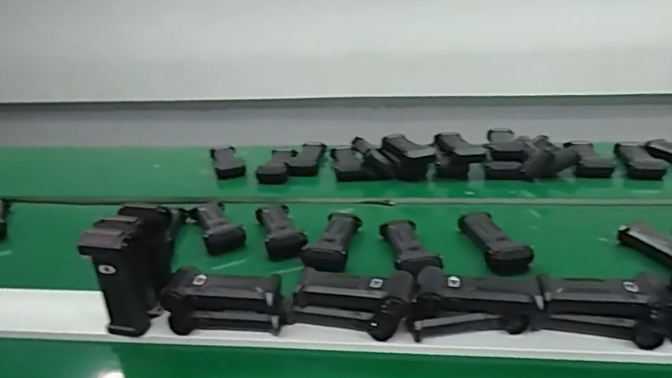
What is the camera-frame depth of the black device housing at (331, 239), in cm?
93.6
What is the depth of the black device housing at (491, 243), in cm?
90.8
